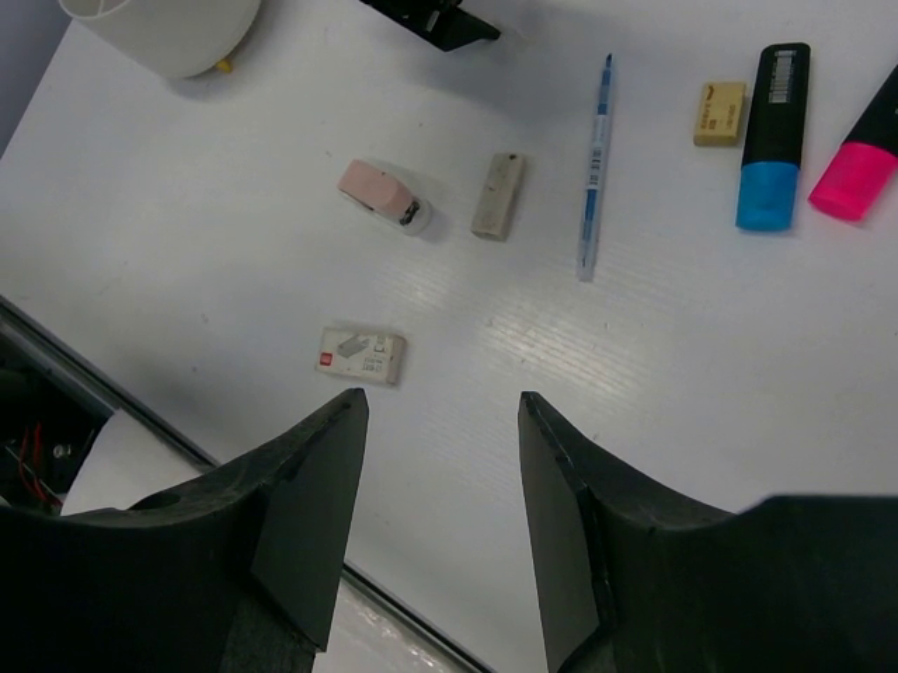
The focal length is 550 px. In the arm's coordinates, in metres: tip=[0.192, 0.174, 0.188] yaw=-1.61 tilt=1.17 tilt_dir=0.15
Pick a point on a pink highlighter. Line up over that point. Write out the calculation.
Pink highlighter: at (862, 168)
Where the gripper would land: (578, 443)
Gap right in the picture ≈ 0.148 m
Gap up in the picture ≈ 0.126 m
Picture right, in the arm's axes = (cos(yaw), sin(yaw)) = (cos(-1.61), sin(-1.61)) = (-0.039, -0.999)
Picture up, in the arm's axes = (-sin(yaw), cos(yaw)) = (0.999, -0.039)
Move = gap right × picture right + gap up × picture up = 0.148 × (-0.039, -0.999) + 0.126 × (0.999, -0.039) = (0.120, -0.153) m
Goal = tip + move = (0.192, 0.174) + (0.120, -0.153) = (0.312, 0.021) m
Length of the move = √(0.120² + (-0.153)²) = 0.194 m
Lined up before the move (within 0.02 m)? 0.194 ≥ 0.02, so no
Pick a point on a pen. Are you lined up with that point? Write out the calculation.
Pen: at (587, 248)
Where the gripper would land: (578, 443)
Gap right in the picture ≈ 0.012 m
Gap up in the picture ≈ 0.110 m
Picture right, in the arm's axes = (cos(yaw), sin(yaw)) = (cos(-1.61), sin(-1.61)) = (-0.039, -0.999)
Picture up, in the arm's axes = (-sin(yaw), cos(yaw)) = (0.999, -0.039)
Move = gap right × picture right + gap up × picture up = 0.012 × (-0.039, -0.999) + 0.110 × (0.999, -0.039) = (0.109, -0.016) m
Goal = tip + move = (0.192, 0.174) + (0.109, -0.016) = (0.301, 0.158) m
Length of the move = √(0.109² + (-0.016)²) = 0.110 m
Lined up (within 0.02 m)? 0.110 ≥ 0.02, so no
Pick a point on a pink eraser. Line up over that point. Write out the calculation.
Pink eraser: at (366, 182)
Where the gripper would land: (578, 443)
Gap right in the picture ≈ -0.117 m
Gap up in the picture ≈ 0.163 m
Picture right, in the arm's axes = (cos(yaw), sin(yaw)) = (cos(-1.61), sin(-1.61)) = (-0.039, -0.999)
Picture up, in the arm's axes = (-sin(yaw), cos(yaw)) = (0.999, -0.039)
Move = gap right × picture right + gap up × picture up = -0.117 × (-0.039, -0.999) + 0.163 × (0.999, -0.039) = (0.167, 0.111) m
Goal = tip + move = (0.192, 0.174) + (0.167, 0.111) = (0.359, 0.285) m
Length of the move = √(0.167² + 0.111²) = 0.201 m
Lined up before the move (within 0.02 m)? 0.201 ≥ 0.02, so no
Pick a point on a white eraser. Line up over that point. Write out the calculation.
White eraser: at (369, 356)
Where the gripper would land: (578, 443)
Gap right in the picture ≈ -0.124 m
Gap up in the picture ≈ 0.054 m
Picture right, in the arm's axes = (cos(yaw), sin(yaw)) = (cos(-1.61), sin(-1.61)) = (-0.039, -0.999)
Picture up, in the arm's axes = (-sin(yaw), cos(yaw)) = (0.999, -0.039)
Move = gap right × picture right + gap up × picture up = -0.124 × (-0.039, -0.999) + 0.054 × (0.999, -0.039) = (0.059, 0.122) m
Goal = tip + move = (0.192, 0.174) + (0.059, 0.122) = (0.251, 0.296) m
Length of the move = √(0.059² + 0.122²) = 0.136 m
Lined up before the move (within 0.02 m)? 0.136 ≥ 0.02, so no
